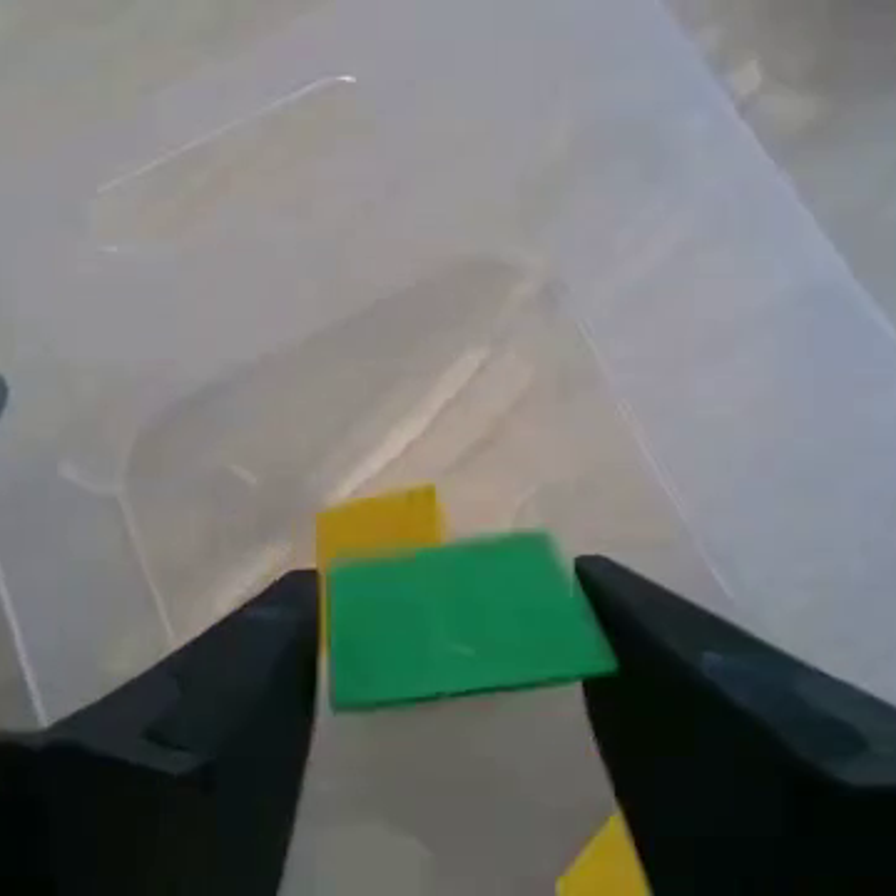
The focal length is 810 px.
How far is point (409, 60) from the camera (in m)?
0.221
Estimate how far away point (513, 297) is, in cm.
20.0
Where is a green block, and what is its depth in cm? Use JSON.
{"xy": [461, 618], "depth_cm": 9.1}
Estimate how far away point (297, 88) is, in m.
0.225
